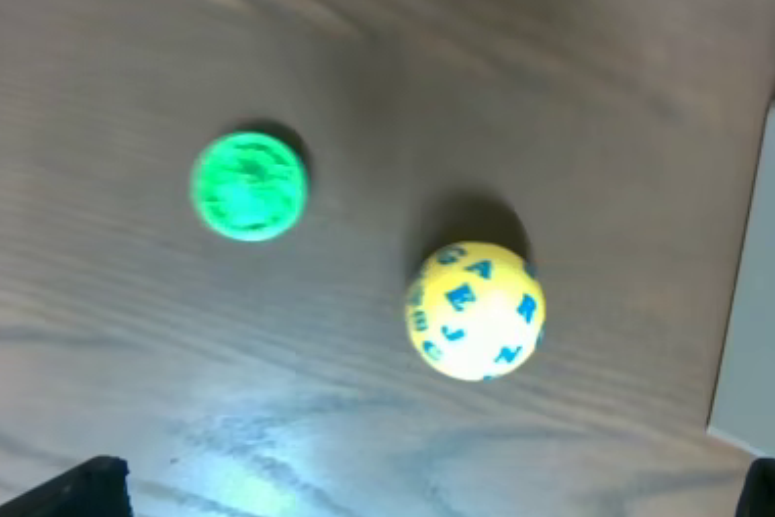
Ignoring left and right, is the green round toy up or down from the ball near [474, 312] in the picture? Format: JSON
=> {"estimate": "up"}
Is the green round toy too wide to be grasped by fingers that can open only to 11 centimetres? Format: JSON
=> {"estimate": false}
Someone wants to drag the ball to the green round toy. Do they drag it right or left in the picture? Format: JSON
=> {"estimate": "left"}
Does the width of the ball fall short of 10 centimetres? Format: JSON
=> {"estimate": true}
